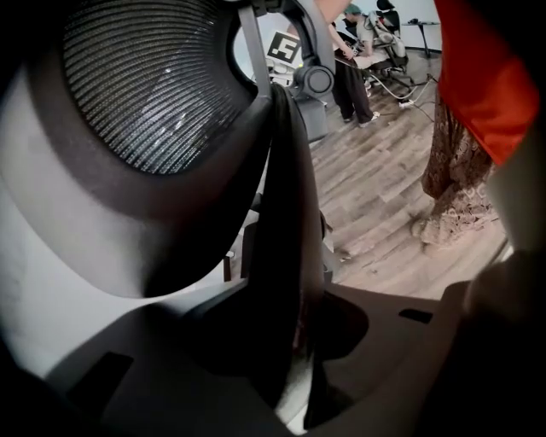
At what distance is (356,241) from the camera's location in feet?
2.71

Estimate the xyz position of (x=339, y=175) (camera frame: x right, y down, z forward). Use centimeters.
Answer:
(62.4, -40.5, 110.0)

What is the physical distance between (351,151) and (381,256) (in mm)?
1012

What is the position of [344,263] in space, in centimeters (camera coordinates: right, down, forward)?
(51.2, 32.2, 82.6)

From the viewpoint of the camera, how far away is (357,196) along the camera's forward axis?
0.93 meters

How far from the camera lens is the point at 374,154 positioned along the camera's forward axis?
925 mm

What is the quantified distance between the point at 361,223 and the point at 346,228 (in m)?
0.12

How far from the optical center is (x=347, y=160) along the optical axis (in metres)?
1.09

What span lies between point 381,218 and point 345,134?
1057 millimetres

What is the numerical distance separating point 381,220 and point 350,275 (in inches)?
17.50

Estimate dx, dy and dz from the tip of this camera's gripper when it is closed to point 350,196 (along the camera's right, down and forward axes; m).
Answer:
(0.634, -0.233, 0.856)

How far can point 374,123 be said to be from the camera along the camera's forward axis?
0.99 metres

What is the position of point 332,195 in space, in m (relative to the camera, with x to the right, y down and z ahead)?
(0.533, -0.209, 1.082)

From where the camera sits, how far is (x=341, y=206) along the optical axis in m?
0.99

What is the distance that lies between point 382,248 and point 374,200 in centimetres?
36.9

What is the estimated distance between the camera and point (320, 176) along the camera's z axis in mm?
1237

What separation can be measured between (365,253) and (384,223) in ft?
0.83

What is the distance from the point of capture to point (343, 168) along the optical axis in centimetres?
109.4

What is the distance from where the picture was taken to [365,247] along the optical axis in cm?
76.7
